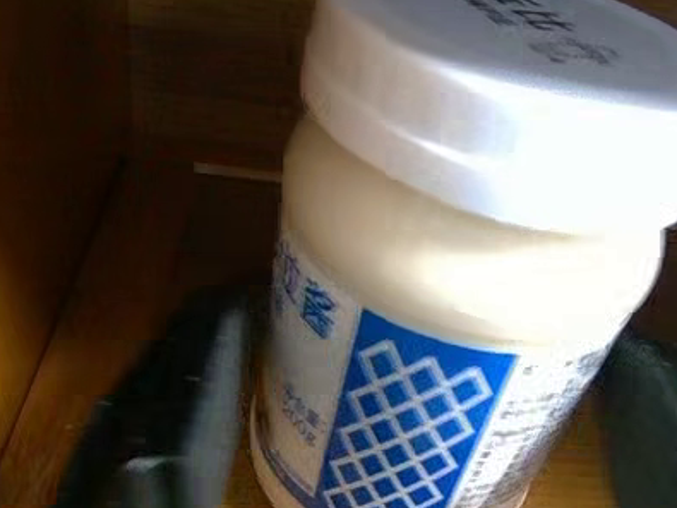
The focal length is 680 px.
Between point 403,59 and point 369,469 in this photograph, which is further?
point 369,469

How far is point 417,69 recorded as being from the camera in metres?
0.066

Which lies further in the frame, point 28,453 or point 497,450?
point 28,453

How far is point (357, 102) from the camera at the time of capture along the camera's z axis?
0.072m

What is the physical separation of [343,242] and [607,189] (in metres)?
0.031

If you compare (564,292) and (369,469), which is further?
(369,469)

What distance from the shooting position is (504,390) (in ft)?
0.289

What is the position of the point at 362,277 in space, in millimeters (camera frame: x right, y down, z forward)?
(3, 3, 83)

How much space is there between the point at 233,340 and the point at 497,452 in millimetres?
41

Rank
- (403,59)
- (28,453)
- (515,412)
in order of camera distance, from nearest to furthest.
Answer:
(403,59) → (515,412) → (28,453)

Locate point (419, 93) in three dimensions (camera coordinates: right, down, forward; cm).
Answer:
(0.8, -1.6, 6.6)

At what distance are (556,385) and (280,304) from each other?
4.0 centimetres

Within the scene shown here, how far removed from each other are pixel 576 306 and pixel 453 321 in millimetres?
15

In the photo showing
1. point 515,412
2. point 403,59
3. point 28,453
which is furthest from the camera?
point 28,453

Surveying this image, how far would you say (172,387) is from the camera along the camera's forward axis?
0.250ft

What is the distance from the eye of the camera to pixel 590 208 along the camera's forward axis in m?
0.070

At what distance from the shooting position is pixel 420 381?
0.088 m

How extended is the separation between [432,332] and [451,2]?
41 mm

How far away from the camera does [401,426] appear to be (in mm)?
95

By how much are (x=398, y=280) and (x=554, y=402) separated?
32 mm

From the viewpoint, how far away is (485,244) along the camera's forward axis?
7.6cm

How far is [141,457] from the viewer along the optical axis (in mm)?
68

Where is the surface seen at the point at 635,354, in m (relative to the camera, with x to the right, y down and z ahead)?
(0.040, 0.014, 0.089)
